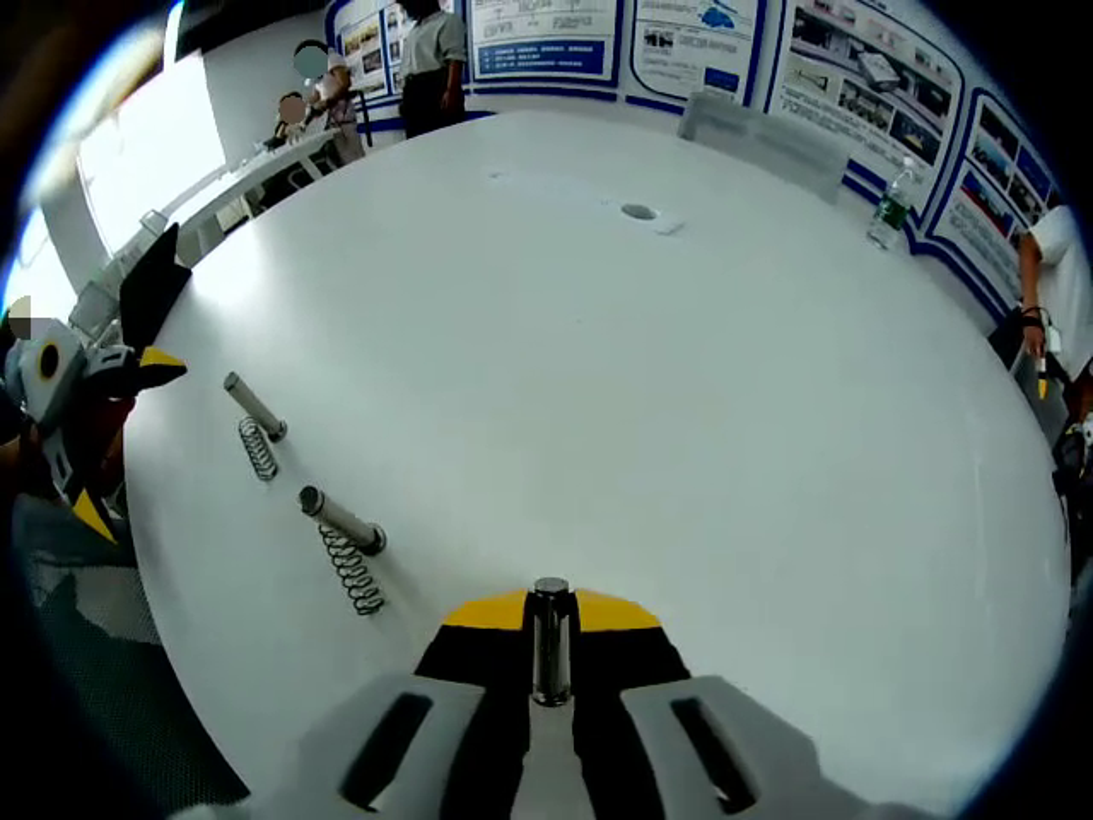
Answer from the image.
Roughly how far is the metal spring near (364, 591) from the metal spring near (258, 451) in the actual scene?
4.8 inches
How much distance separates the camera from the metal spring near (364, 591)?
5.5 inches
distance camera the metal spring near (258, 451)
6.8 inches
